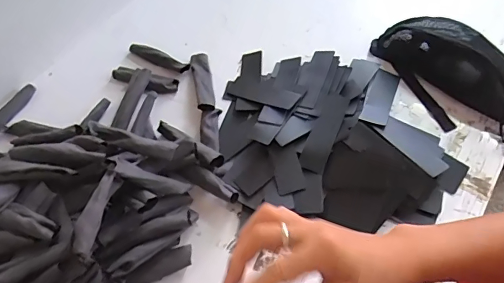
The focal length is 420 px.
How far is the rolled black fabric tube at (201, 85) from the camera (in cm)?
84.0
